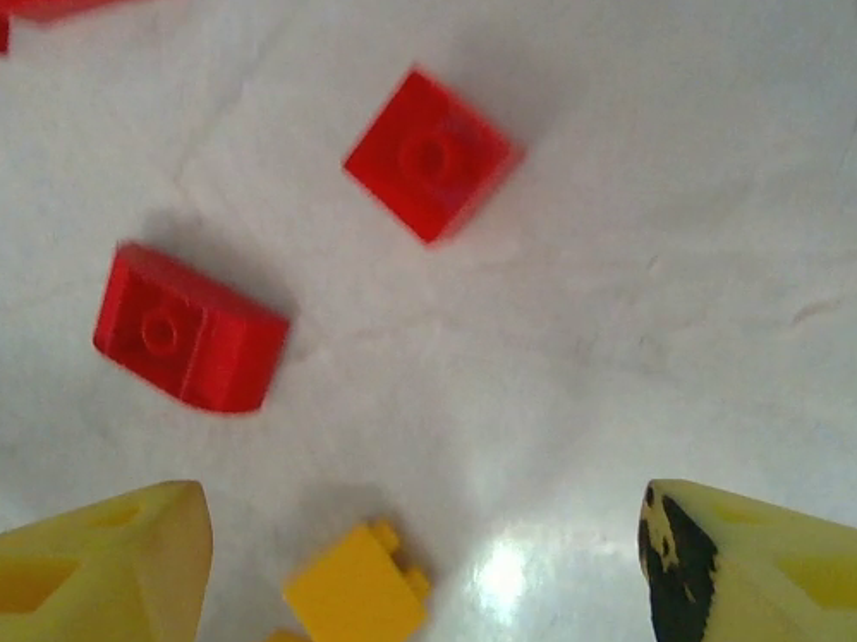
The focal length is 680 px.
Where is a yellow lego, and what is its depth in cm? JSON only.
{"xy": [356, 594], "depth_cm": 18.4}
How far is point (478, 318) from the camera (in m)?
0.187
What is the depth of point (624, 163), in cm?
16.9
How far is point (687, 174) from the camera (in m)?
0.164
